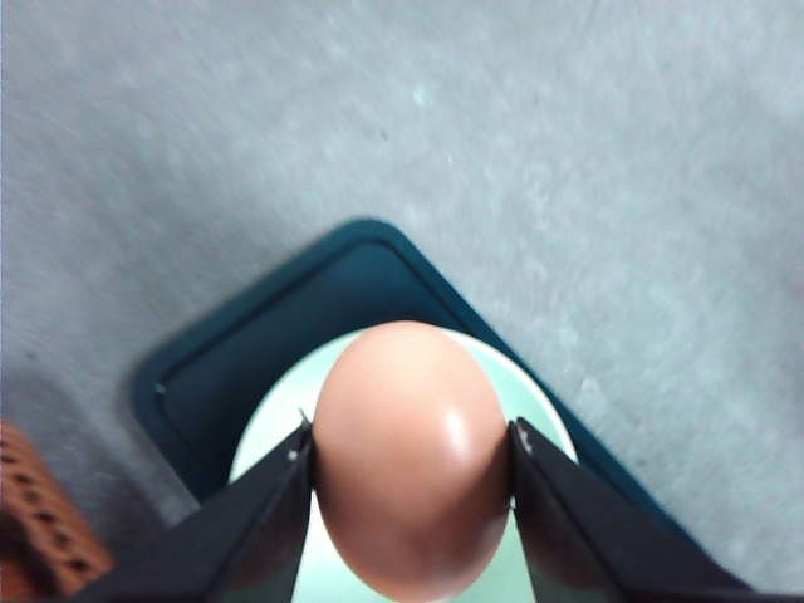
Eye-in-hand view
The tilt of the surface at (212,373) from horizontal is 1°.
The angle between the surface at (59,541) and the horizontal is 12°.
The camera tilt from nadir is 23°.
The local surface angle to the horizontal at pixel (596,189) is 0°.
